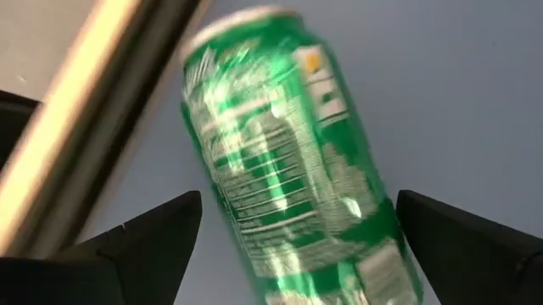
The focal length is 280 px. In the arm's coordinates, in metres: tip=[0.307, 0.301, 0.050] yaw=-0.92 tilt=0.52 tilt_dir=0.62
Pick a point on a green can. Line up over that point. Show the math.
Green can: at (274, 125)
Spot straight below the gripper: (299, 203)
Offset right in the picture ≈ -0.011 m
Offset up in the picture ≈ 0.022 m
Picture right, in the arm's axes = (cos(yaw), sin(yaw)) = (cos(-0.92), sin(-0.92)) = (0.606, -0.796)
Picture up, in the arm's axes = (-sin(yaw), cos(yaw)) = (0.796, 0.606)
Move = offset right × picture right + offset up × picture up = -0.011 × (0.606, -0.796) + 0.022 × (0.796, 0.606) = (0.011, 0.022) m
New position = tip + move = (0.307, 0.301) + (0.011, 0.022) = (0.318, 0.323) m
Distance to move = √(0.011² + 0.022²) = 0.025 m
Lined up before moving (within 0.02 m)? 0.025 ≥ 0.02, so no
